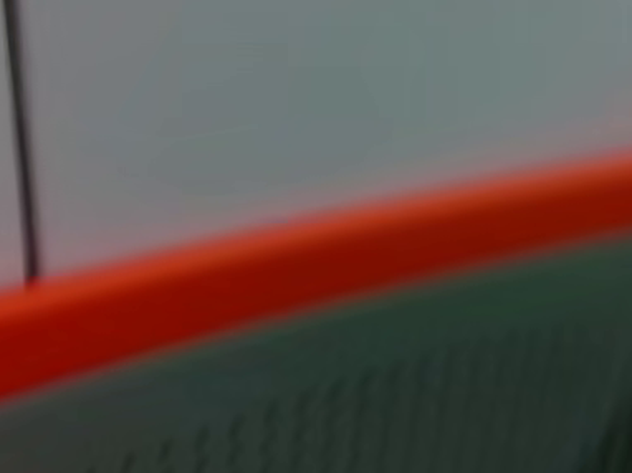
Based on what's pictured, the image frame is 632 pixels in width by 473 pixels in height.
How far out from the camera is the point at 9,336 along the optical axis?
232mm

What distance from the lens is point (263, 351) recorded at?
270 millimetres

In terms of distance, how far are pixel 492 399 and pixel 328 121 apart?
0.399 ft

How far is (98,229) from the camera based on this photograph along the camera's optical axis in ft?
0.771

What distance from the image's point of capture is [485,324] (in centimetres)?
30.4

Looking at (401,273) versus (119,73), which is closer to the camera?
(119,73)

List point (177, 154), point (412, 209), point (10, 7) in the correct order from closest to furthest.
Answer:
point (10, 7)
point (177, 154)
point (412, 209)

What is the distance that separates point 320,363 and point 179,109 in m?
0.089

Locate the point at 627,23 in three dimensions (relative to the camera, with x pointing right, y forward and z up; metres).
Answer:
(0.091, 0.288, 0.062)

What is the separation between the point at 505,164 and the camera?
0.293m

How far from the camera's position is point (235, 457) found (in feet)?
0.939

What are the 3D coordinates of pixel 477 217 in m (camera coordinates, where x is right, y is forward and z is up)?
(0.046, 0.283, 0.005)

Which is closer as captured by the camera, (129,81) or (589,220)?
(129,81)

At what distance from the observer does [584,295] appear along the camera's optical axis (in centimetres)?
31.8

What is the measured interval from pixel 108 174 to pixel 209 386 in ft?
0.225

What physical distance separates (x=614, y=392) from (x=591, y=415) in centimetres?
1.2

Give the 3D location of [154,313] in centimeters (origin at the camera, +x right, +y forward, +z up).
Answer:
(-3.9, 24.8, -1.9)

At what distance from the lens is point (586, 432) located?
35.6 centimetres

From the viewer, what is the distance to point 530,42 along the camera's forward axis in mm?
272

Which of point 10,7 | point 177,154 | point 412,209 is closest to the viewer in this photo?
point 10,7

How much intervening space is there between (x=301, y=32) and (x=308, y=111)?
2.1 cm

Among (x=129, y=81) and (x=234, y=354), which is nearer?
(x=129, y=81)
